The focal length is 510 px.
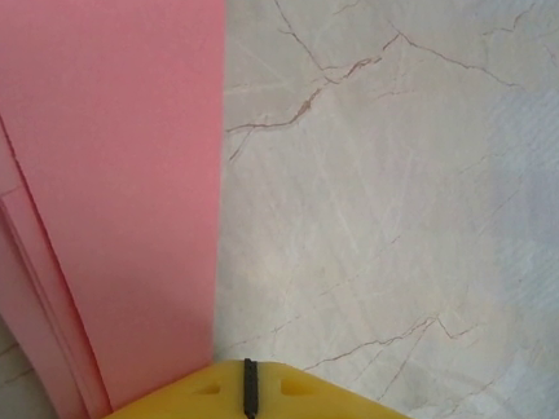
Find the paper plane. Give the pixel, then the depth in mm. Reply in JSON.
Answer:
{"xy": [100, 120], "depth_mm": 71}

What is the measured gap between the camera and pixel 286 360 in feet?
0.359

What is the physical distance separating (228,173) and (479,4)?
12.9 centimetres

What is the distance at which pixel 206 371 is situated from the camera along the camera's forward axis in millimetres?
84

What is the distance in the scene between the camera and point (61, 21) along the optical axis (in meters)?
0.066

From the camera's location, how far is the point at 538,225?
0.784 ft

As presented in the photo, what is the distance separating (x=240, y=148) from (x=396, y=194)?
0.060 metres

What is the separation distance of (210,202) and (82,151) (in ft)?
0.083

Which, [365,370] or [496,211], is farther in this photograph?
[496,211]

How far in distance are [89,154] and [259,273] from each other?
44mm

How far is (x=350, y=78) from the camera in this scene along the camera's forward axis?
12.1 cm

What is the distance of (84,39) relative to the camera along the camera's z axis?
6.9 centimetres

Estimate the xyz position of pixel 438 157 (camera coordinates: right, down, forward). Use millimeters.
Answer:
(48, -16, 158)

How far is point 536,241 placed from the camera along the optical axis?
237mm

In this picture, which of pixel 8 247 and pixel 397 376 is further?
pixel 397 376

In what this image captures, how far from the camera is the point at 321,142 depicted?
114 millimetres

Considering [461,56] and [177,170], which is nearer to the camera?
[177,170]

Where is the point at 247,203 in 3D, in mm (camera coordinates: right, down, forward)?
(-6, -1, 98)
